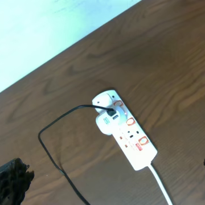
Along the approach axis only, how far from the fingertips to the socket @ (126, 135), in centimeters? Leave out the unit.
29.0

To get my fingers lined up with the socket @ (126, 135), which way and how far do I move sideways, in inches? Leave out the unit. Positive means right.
1.3

